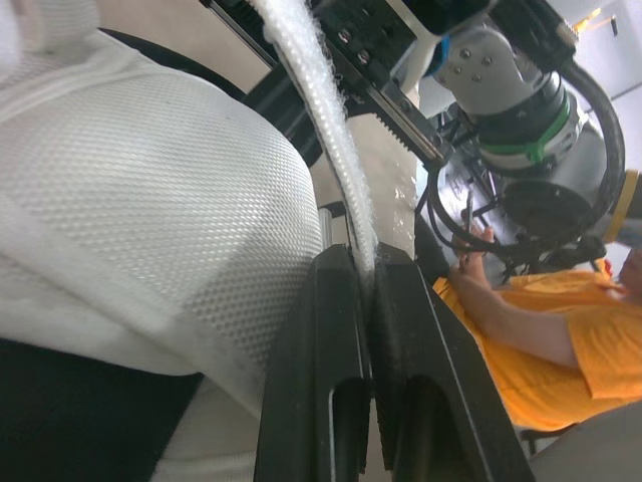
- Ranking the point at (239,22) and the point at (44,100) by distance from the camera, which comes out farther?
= point at (239,22)
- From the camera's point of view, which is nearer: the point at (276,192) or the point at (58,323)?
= point at (58,323)
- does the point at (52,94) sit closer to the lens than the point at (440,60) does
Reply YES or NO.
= YES.
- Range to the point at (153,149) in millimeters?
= 78
